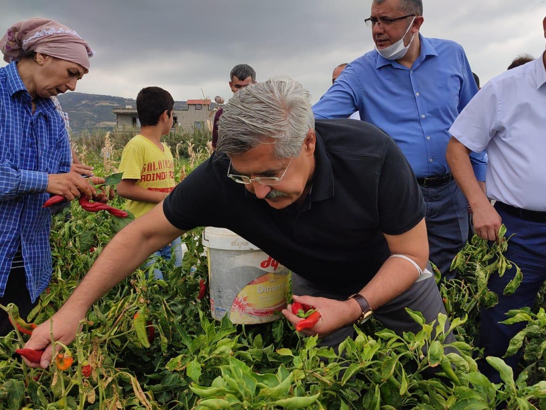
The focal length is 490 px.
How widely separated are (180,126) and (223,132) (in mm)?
15911

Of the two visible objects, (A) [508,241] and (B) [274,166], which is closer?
(B) [274,166]

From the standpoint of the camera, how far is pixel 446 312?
6.81 feet

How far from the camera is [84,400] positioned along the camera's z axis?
50.1 inches

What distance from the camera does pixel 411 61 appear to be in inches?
102

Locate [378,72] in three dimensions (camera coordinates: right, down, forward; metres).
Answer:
(0.56, -0.71, 2.59)

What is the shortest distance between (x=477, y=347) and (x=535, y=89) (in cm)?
118

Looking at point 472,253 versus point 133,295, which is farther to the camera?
point 472,253

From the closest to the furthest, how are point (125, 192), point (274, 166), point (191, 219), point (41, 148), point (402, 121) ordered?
point (274, 166), point (191, 219), point (41, 148), point (402, 121), point (125, 192)

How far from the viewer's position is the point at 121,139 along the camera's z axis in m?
15.3

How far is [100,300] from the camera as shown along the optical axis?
1.96 m

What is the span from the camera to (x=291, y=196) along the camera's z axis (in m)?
1.50

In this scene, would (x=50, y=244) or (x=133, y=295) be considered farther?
(x=50, y=244)

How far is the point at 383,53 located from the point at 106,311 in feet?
5.92

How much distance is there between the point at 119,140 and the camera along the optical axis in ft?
48.4

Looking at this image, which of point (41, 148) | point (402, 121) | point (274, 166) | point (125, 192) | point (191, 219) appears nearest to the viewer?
point (274, 166)

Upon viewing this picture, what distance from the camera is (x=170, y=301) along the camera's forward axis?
2.06 metres

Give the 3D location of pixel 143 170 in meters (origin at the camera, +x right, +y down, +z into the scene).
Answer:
(-0.85, -0.23, 3.32)

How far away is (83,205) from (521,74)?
1.88m

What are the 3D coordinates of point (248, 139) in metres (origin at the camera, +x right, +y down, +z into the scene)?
(-0.07, -0.18, 1.35)

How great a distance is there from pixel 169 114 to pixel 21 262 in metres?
1.81

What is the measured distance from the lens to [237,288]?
71.7 inches

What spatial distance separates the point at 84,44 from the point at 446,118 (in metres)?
1.73
